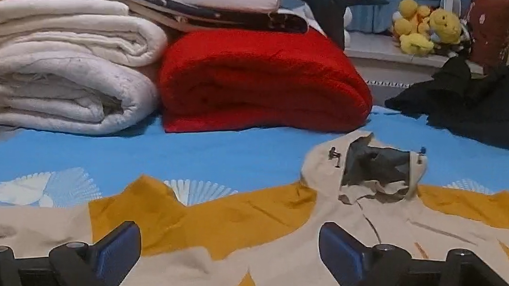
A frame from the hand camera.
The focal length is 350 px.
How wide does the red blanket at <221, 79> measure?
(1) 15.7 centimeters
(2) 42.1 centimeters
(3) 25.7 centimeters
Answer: 3
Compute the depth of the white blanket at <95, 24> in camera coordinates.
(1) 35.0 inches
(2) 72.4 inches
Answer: 1
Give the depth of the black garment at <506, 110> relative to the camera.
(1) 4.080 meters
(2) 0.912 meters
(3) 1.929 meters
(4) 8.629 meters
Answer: 2
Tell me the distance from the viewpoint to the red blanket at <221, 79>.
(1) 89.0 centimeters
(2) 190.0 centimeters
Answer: 1
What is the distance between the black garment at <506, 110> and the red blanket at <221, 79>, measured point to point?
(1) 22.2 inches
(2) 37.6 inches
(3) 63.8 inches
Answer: 2
